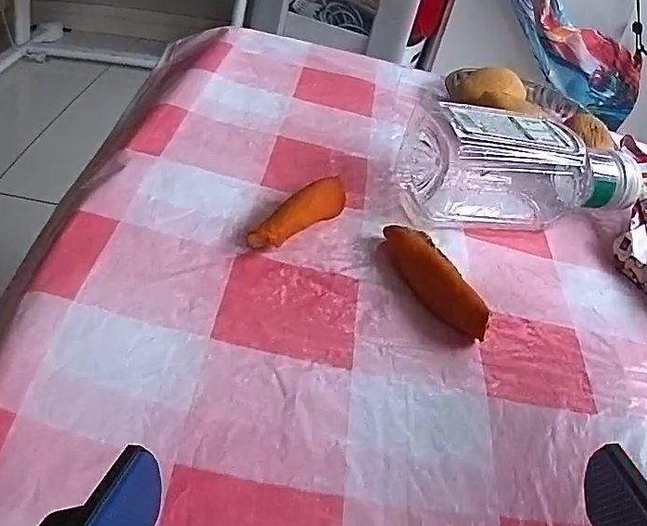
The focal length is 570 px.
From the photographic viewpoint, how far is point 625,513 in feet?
0.278

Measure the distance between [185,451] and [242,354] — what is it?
1.86 inches

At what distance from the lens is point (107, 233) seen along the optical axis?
24.2 cm

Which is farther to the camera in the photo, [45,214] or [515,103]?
[45,214]

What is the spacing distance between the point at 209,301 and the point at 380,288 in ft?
0.254

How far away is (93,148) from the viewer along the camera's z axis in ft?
3.433

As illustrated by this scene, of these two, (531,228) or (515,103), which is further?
(515,103)

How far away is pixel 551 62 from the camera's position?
112.7 centimetres

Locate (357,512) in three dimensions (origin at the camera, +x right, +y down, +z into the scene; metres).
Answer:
(0.010, 0.080, 0.171)

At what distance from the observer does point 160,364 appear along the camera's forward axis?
0.199 m

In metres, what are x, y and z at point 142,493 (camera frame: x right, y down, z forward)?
(-0.038, 0.046, 0.105)

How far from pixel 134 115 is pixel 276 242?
0.501ft

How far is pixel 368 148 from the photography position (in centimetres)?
34.9

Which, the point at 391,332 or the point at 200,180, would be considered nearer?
the point at 391,332

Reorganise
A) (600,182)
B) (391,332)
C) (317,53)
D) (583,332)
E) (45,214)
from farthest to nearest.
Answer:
(45,214) > (317,53) > (600,182) > (583,332) > (391,332)

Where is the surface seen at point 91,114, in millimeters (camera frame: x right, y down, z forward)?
(-505, -323, 1138)

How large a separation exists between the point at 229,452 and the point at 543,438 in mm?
124

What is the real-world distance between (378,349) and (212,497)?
0.309 ft

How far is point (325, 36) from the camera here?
117.8cm

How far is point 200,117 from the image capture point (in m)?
0.332

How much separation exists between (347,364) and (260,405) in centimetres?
4.1

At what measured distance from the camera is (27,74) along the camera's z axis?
48.12 inches

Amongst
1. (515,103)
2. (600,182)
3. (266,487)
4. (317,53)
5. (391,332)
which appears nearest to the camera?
(266,487)
